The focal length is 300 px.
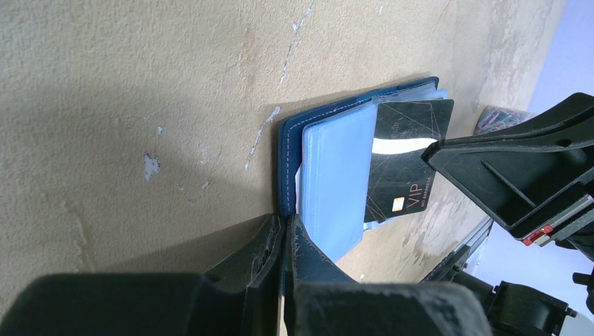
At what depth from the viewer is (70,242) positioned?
0.089 m

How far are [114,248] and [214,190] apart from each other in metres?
0.039

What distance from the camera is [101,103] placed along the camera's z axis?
84 millimetres

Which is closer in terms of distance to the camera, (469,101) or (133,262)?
(133,262)

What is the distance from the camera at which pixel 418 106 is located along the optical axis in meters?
0.188

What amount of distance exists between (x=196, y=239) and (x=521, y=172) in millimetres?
210

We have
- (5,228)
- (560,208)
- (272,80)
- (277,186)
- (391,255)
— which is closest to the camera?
(5,228)

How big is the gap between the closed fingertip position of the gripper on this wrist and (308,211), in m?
0.013

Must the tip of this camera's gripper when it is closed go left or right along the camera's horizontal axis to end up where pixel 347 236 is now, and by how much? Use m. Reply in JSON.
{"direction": "right", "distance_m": 0.037}

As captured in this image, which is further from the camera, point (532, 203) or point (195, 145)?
point (532, 203)

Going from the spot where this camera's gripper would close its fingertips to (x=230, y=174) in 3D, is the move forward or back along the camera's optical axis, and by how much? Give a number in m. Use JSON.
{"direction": "back", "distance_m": 0.024}

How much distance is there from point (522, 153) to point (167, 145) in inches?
8.42

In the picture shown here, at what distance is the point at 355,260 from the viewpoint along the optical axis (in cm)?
23.9

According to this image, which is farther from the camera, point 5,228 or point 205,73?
point 205,73

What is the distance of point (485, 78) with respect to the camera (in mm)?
325

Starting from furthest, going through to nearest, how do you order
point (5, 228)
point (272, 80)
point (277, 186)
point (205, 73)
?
point (277, 186)
point (272, 80)
point (205, 73)
point (5, 228)

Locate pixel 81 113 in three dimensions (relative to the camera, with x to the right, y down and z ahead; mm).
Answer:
(-60, -16, 81)

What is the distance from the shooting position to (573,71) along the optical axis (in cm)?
54.1

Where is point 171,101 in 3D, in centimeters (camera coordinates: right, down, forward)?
(-4.2, -2.3, 9.7)

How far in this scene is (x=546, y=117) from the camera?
210 millimetres

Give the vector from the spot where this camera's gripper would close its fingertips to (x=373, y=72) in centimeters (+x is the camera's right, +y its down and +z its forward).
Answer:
(4.9, -8.2, 2.5)

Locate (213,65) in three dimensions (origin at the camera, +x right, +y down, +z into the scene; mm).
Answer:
(-30, -37, 104)

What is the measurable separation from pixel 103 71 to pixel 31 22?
0.016m

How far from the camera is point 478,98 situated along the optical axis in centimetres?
33.0

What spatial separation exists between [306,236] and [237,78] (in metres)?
0.064

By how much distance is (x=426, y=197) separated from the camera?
9.00 inches

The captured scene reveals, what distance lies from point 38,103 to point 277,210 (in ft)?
0.331
